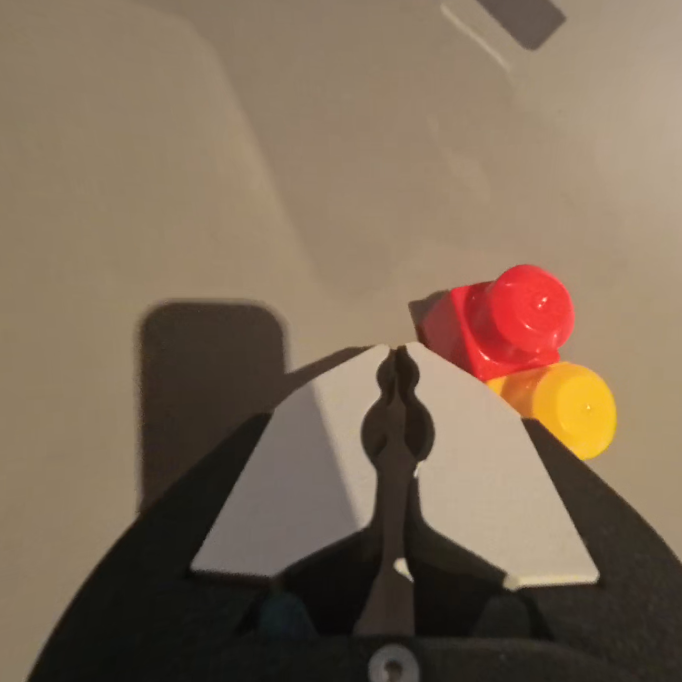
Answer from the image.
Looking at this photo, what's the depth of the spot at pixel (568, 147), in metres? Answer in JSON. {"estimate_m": 0.202}
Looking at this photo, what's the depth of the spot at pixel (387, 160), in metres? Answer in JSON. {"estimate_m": 0.189}
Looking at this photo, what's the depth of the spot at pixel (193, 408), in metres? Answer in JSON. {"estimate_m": 0.153}
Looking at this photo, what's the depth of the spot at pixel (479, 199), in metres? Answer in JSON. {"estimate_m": 0.189}
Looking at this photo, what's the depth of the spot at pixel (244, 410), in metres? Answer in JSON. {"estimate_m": 0.154}
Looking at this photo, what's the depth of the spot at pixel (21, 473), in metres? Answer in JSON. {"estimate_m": 0.143}
